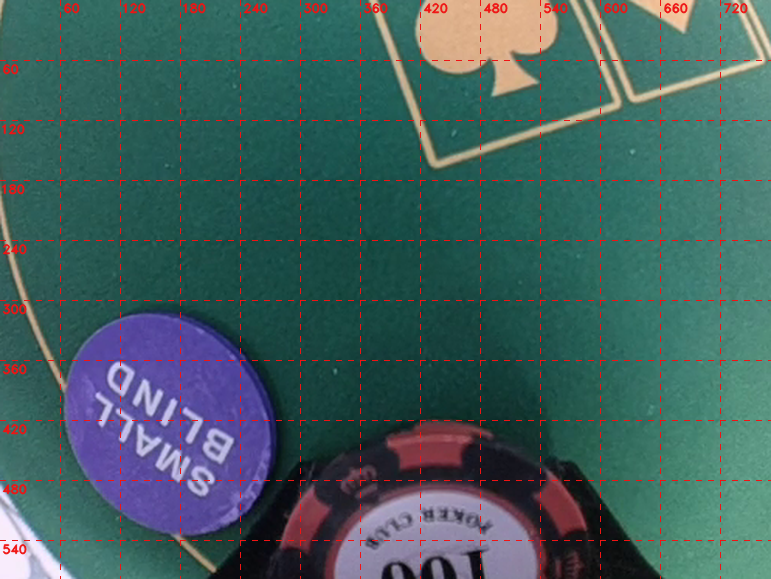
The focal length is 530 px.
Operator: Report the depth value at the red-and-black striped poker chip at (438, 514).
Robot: ~6.1 cm.
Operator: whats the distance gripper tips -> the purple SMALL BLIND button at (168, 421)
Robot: ~5.3 cm.
